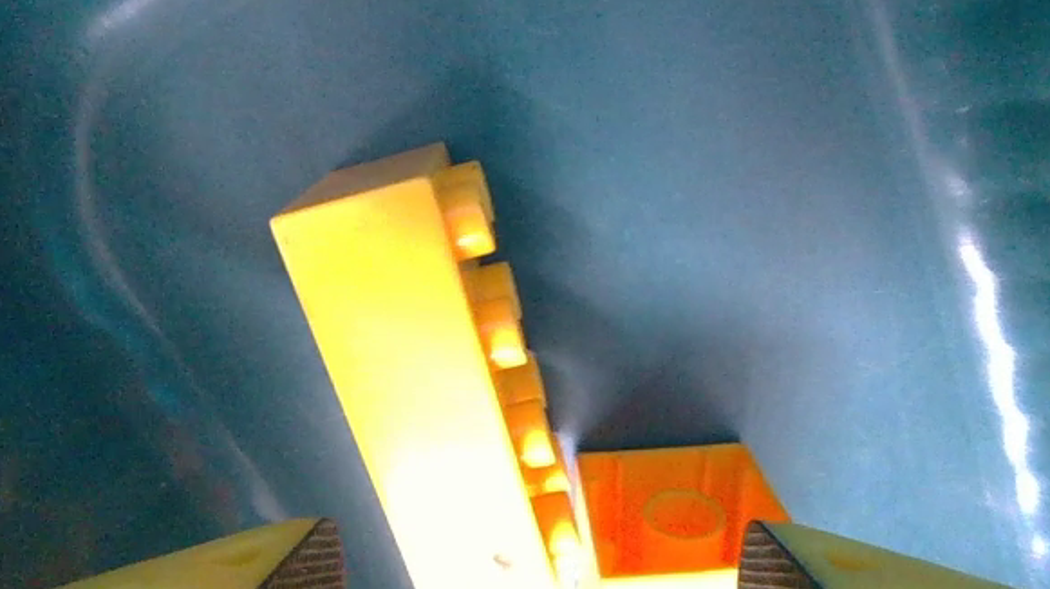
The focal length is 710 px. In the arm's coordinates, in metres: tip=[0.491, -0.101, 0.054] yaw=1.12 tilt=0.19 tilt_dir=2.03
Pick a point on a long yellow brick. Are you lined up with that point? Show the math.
Long yellow brick: at (405, 391)
Where the gripper would land: (533, 513)
Offset right in the picture ≈ -0.018 m
Offset up in the picture ≈ 0.020 m
Picture right, in the arm's axes = (cos(yaw), sin(yaw)) = (cos(1.12), sin(1.12)) = (0.436, 0.900)
Picture up, in the arm's axes = (-sin(yaw), cos(yaw)) = (-0.900, 0.436)
Move = offset right × picture right + offset up × picture up = -0.018 × (0.436, 0.900) + 0.020 × (-0.900, 0.436) = (-0.026, -0.007) m
Target = tip + move = (0.491, -0.101) + (-0.026, -0.007) = (0.465, -0.108) m
Distance to move = √((-0.026)² + (-0.007)²) = 0.027 m
Lined up (within 0.02 m)? 0.027 ≥ 0.02, so no
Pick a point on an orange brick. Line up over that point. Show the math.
Orange brick: at (676, 508)
Where the gripper would land: (533, 513)
Offset right in the picture ≈ 0.024 m
Offset up in the picture ≈ -0.006 m
Picture right, in the arm's axes = (cos(yaw), sin(yaw)) = (cos(1.12), sin(1.12)) = (0.436, 0.900)
Picture up, in the arm's axes = (-sin(yaw), cos(yaw)) = (-0.900, 0.436)
Move = offset right × picture right + offset up × picture up = 0.024 × (0.436, 0.900) + (-0.006) × (-0.900, 0.436) = (0.016, 0.019) m
Target = tip + move = (0.491, -0.101) + (0.016, 0.019) = (0.507, -0.082) m
Distance to move = √(0.016² + 0.019²) = 0.025 m
Lined up before moving (within 0.02 m)? 0.025 ≥ 0.02, so no
